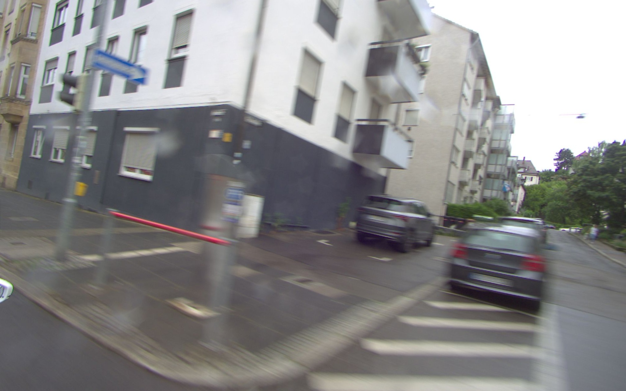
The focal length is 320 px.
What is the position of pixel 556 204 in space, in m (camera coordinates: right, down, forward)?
(54.61, -0.04, 72.63)

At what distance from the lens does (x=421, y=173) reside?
26.3 metres

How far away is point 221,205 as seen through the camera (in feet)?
12.2

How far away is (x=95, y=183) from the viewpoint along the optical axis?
38.4 feet

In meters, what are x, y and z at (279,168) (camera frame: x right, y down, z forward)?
(-1.02, -1.01, 9.45)

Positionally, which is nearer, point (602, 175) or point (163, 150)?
point (163, 150)

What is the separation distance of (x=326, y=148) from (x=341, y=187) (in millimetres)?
1854

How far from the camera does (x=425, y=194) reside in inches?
1019

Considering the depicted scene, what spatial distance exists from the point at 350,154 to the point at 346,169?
61 centimetres

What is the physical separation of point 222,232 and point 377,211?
6.59 meters

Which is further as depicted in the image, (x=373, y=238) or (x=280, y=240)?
(x=373, y=238)

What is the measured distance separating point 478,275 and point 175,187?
7.52 m

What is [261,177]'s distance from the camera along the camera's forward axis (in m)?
8.91

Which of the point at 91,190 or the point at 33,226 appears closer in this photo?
the point at 33,226

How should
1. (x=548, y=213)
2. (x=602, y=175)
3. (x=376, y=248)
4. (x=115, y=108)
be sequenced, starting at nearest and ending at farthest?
(x=376, y=248)
(x=115, y=108)
(x=602, y=175)
(x=548, y=213)

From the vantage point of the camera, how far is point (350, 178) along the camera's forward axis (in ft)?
42.5

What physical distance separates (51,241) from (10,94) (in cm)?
1929

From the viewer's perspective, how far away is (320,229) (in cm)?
1172

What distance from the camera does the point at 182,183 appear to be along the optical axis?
8498mm

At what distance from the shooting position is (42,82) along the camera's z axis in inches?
657

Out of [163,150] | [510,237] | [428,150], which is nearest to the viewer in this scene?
[510,237]

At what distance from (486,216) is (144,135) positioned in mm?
23604

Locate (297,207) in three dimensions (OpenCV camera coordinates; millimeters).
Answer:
(-561, 95, 10385)
